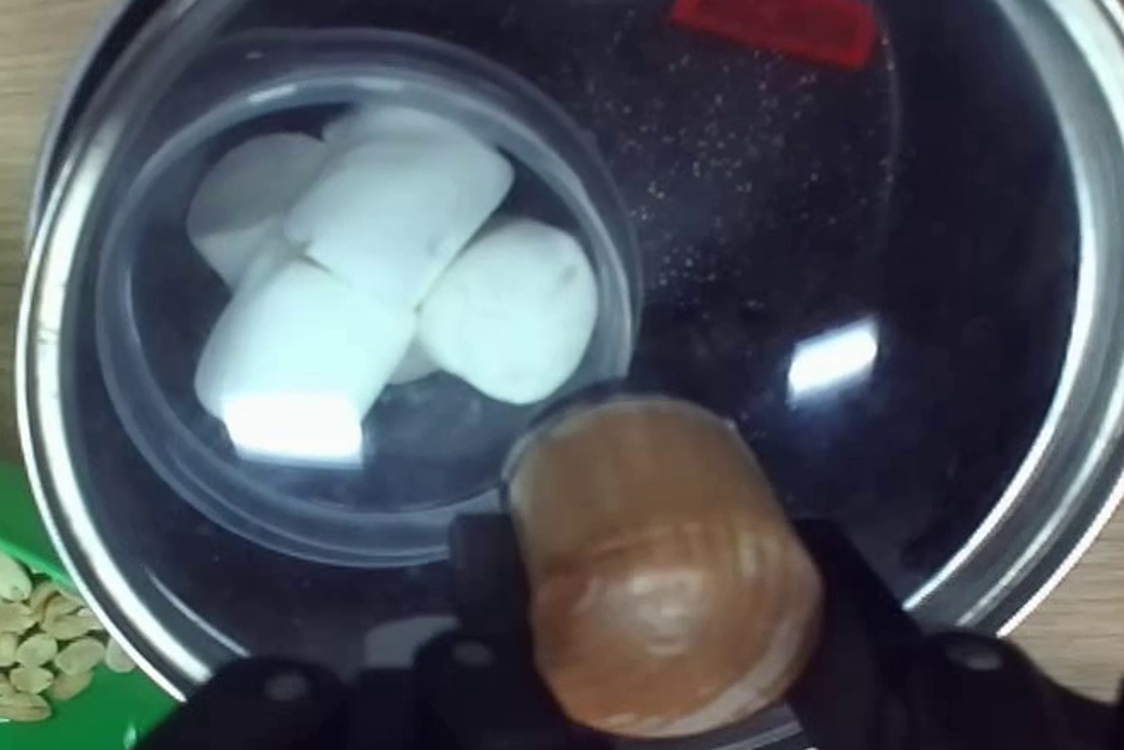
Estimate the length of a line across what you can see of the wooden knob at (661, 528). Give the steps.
Actual span ≈ 4.4 cm
Opposite edges: (639, 398), (697, 731)
Apparent span = √((697 - 639)² + (731 - 398)²) = 338 px
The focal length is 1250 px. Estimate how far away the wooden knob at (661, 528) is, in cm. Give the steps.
Depth = focal length × actual span / apparent span = 1250 × 4.4 / 338 = 16.3 cm
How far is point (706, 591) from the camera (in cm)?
14.8
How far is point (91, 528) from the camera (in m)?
0.195
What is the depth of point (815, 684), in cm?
15.2
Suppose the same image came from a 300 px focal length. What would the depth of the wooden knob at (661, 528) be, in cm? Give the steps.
Depth = focal length × actual span / apparent span = 300 × 4.4 / 338 = 3.9 cm
